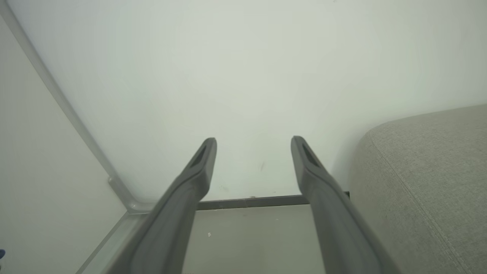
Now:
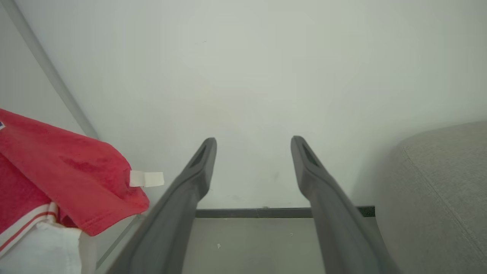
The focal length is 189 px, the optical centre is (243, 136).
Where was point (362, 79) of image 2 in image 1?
[335, 77]
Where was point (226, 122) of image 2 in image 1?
[216, 117]
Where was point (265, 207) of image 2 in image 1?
[253, 197]
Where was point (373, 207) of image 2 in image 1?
[349, 192]
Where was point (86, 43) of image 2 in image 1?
[78, 42]
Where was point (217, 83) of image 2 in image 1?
[207, 81]
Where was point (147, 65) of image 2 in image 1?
[139, 63]
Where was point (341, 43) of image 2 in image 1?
[316, 46]
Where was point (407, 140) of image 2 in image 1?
[373, 130]
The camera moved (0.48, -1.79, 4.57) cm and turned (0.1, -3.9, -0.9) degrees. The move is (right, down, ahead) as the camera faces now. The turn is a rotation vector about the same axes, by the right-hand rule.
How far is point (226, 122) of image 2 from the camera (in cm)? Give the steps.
In image 1: (216, 117)
Lens distortion: small
With the camera's turn undone = (216, 117) rotated by (-0.1, 3.9, 0.9) degrees = (229, 117)
Disparity in y = 117 − 122 = -5 px, too small to triangulate
Estimated depth ≈ 53.4 cm
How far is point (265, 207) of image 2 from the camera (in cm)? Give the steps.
In image 1: (253, 197)
Lens distortion: small
With the camera's turn undone = (253, 197) rotated by (-0.1, 3.9, 0.9) degrees = (265, 198)
Disparity in y = 198 − 207 = -9 px, too small to triangulate
Estimated depth ≈ 67.7 cm
